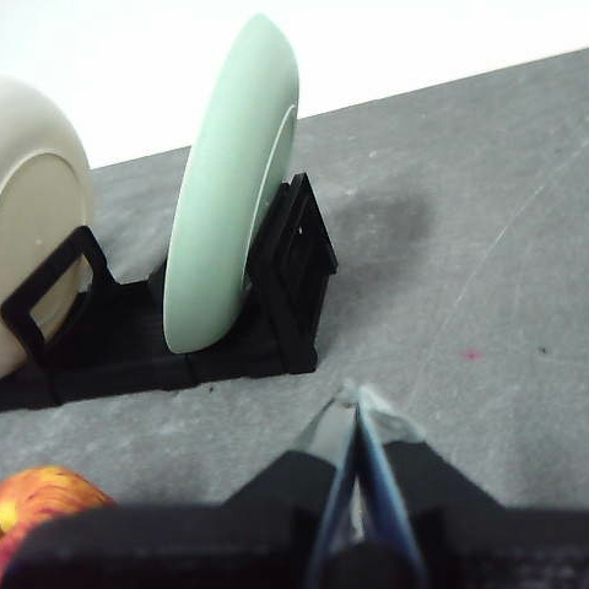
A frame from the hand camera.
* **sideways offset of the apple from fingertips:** Left by 4.7 inches
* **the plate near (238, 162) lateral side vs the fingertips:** Left
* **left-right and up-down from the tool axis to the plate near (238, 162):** Left by 2.1 inches, up by 1.5 inches
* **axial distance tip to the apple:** 2.2 inches
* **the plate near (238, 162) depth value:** 9.7 inches
